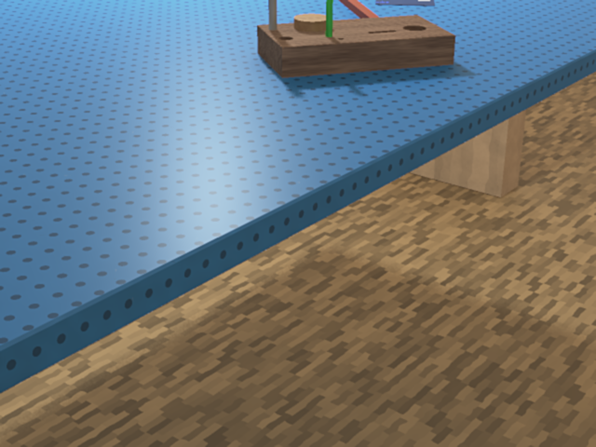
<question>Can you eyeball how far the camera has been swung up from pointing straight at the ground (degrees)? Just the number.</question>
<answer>65</answer>
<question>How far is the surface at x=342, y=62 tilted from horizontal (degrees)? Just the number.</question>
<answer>90</answer>
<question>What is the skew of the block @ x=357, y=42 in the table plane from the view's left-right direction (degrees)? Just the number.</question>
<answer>16</answer>
